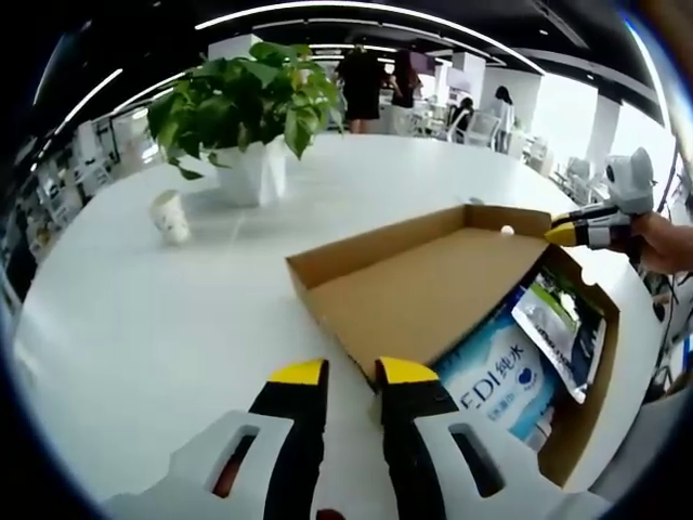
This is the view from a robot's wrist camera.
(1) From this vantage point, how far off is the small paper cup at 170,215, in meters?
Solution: approximately 0.283 m
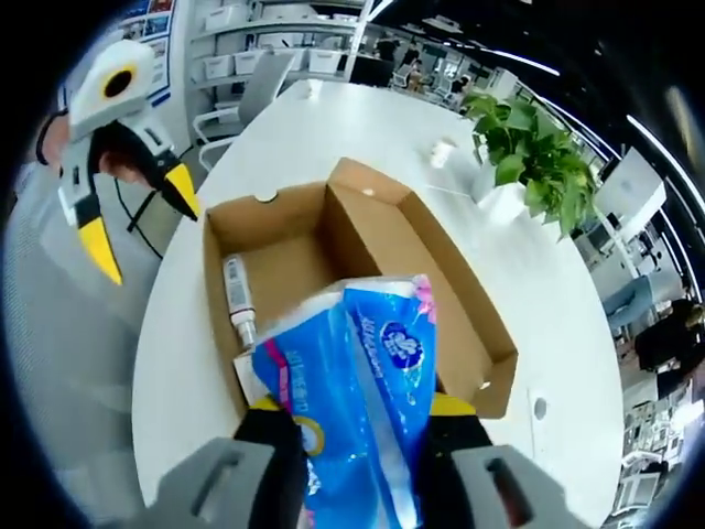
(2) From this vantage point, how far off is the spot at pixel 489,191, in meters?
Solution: approximately 0.444 m
